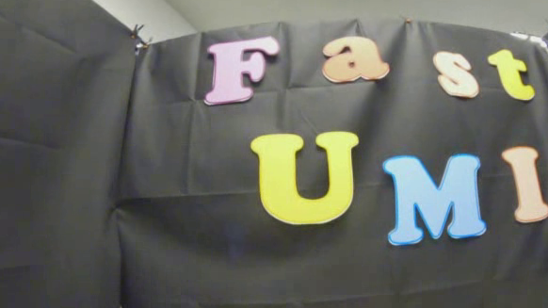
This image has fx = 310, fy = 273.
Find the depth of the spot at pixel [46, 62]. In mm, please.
About 694 mm
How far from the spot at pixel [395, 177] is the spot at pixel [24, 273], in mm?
About 1050 mm
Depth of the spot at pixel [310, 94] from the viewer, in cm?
About 89.1 cm
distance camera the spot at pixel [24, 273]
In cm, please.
About 51.6 cm
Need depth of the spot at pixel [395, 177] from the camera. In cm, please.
About 77.3 cm
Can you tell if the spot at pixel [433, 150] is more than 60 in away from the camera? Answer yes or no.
No
